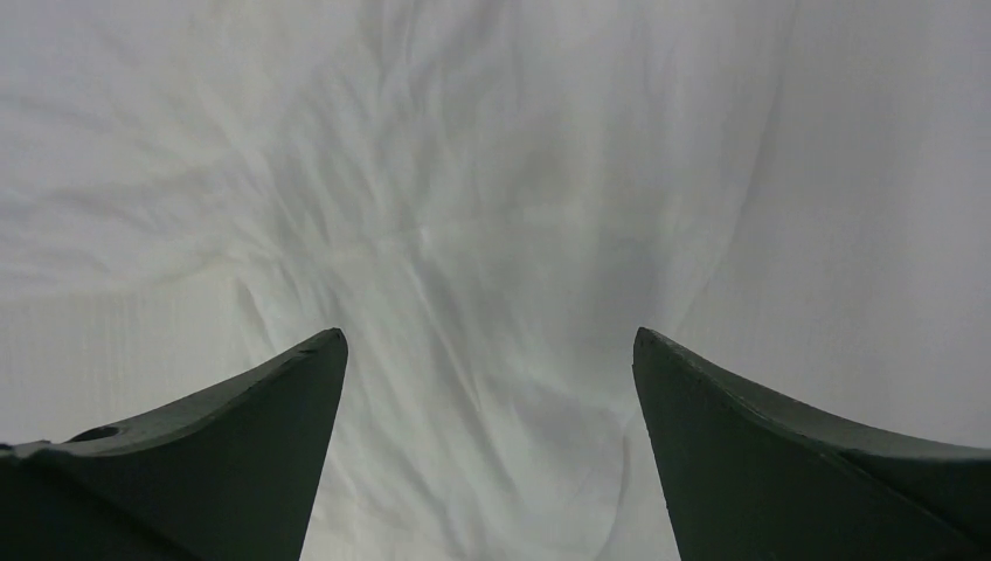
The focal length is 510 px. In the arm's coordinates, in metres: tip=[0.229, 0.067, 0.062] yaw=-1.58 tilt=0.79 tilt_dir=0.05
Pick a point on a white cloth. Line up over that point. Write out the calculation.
White cloth: at (490, 181)
Going straight down, the gripper lands at: (498, 312)
Offset right in the image ≈ -0.002 m
Offset up in the image ≈ 0.052 m
Image right, in the arm's axes = (cos(yaw), sin(yaw)) = (cos(-1.58), sin(-1.58)) = (-0.009, -1.000)
Image up, in the arm's axes = (-sin(yaw), cos(yaw)) = (1.000, -0.009)
Move = offset right * image right + offset up * image up = -0.002 * (-0.009, -1.000) + 0.052 * (1.000, -0.009) = (0.052, 0.002) m
New position = tip + move = (0.229, 0.067) + (0.052, 0.002) = (0.281, 0.069) m
Length of the move = sqrt(0.052^2 + 0.002^2) = 0.052 m
Lined up to begin with (within 0.02 m)? 0.052 >= 0.02, so no
